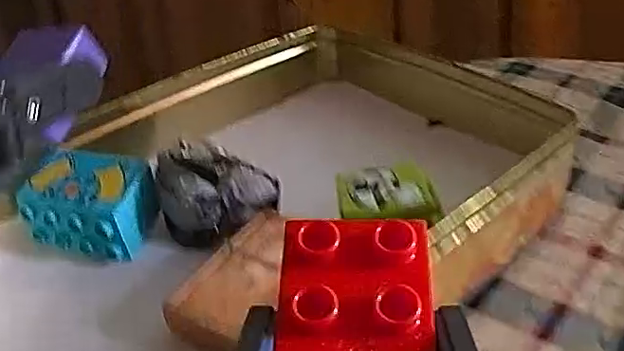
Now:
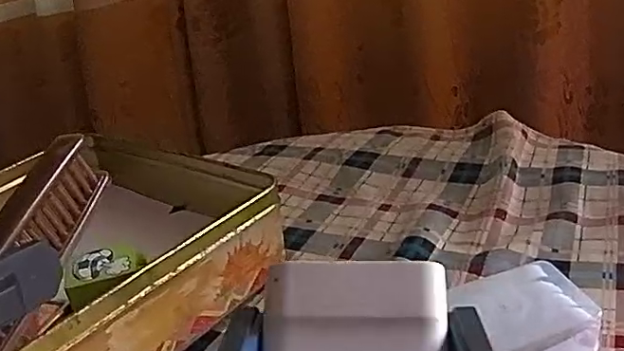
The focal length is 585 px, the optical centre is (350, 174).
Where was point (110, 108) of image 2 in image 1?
out of view
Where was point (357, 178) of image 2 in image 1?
[616, 117]
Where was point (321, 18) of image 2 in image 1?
out of view
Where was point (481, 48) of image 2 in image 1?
out of view
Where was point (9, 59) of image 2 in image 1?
out of view
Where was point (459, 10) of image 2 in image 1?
out of view
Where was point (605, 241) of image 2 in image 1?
out of view
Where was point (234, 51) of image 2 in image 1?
out of view
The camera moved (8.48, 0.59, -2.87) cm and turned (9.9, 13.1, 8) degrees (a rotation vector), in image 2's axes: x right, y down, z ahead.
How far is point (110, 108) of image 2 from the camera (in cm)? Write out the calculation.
In image 1: out of view, so can't triangulate
Estimated depth ≈ 77.6 cm
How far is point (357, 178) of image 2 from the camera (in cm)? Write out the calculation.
In image 1: (616, 117)
Lens distortion: too large to triangulate
Estimated depth ≈ 42.6 cm
